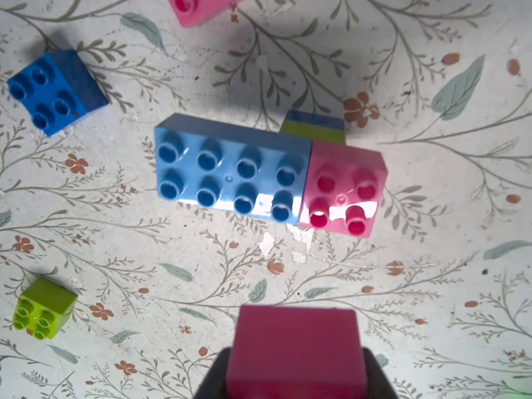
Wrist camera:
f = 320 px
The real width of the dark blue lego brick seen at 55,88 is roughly 0.04 metres.
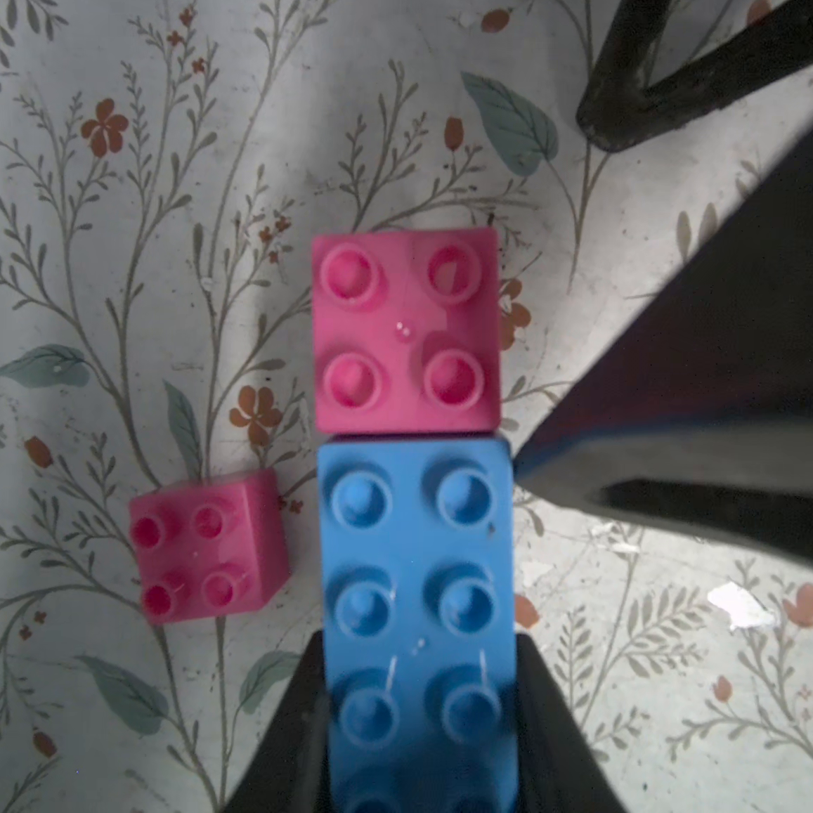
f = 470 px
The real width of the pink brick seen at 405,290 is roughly 0.03 metres.
